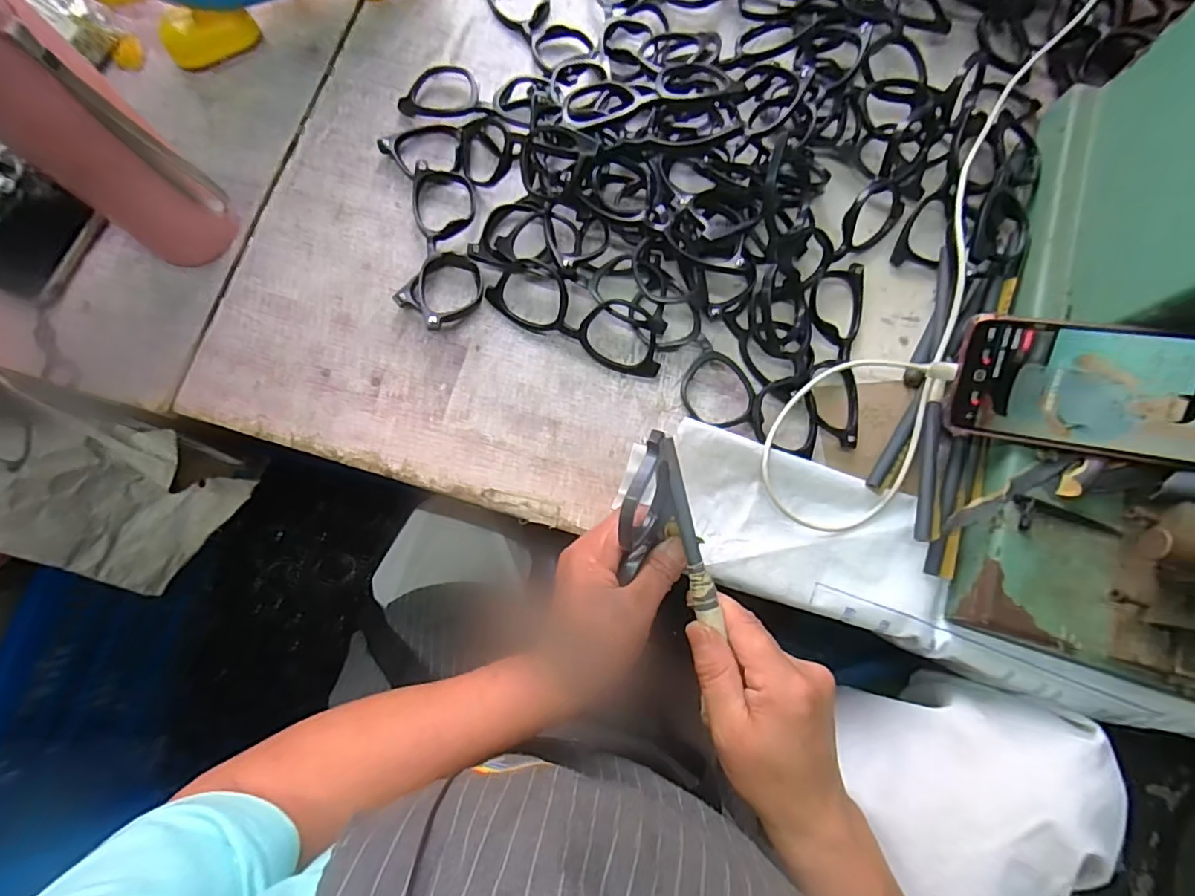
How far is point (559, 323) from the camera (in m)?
0.400
